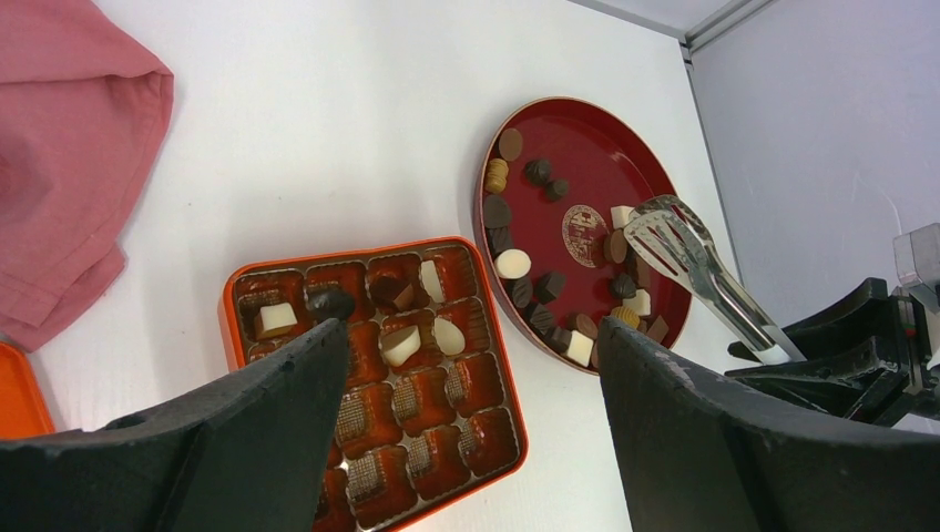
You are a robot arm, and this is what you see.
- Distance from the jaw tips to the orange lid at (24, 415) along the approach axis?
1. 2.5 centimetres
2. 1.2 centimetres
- 1
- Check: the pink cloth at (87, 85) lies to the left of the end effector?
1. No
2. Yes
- 2
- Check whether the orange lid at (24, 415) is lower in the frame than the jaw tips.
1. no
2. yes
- 2
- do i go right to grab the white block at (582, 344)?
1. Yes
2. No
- 1
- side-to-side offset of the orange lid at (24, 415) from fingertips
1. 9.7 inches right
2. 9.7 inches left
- 2
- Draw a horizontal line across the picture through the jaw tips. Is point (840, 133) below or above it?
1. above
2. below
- 1
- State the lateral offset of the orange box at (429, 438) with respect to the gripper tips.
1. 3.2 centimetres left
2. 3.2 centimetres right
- 1
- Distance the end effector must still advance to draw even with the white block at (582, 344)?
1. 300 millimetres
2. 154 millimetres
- 2
